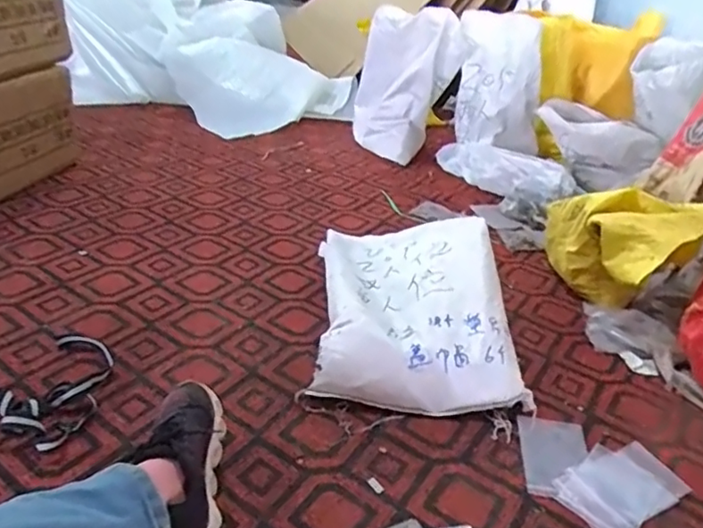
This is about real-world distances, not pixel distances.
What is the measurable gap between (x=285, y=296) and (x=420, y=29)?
94.5 centimetres

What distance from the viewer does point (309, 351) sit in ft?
3.474

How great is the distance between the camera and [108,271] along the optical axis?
123.5 cm

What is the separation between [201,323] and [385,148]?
3.436ft

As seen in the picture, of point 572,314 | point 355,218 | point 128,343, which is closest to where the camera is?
point 128,343

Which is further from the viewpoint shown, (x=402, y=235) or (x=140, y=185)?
(x=140, y=185)

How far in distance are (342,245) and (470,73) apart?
838mm

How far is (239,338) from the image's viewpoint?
3.461 ft

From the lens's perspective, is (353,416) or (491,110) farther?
(491,110)

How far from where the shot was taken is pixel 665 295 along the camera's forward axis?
4.107ft

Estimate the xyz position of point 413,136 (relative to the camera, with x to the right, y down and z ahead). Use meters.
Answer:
(0.202, -0.416, 1.938)

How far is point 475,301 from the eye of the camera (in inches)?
39.95

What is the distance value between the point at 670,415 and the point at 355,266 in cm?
60.6

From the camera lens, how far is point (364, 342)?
0.946 m

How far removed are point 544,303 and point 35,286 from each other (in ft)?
3.387

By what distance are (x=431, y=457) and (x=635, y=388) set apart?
40.5cm

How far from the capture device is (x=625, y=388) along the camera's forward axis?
101.2 centimetres

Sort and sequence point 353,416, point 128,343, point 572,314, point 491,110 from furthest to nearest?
1. point 491,110
2. point 572,314
3. point 128,343
4. point 353,416

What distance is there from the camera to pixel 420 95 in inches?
72.97

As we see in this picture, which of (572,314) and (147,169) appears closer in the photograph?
(572,314)

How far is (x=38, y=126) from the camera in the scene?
140.2 cm

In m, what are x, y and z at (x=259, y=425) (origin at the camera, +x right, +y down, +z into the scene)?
(-0.137, 0.240, 0.883)

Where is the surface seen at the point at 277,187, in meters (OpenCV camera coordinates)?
(-0.199, -0.206, 1.612)
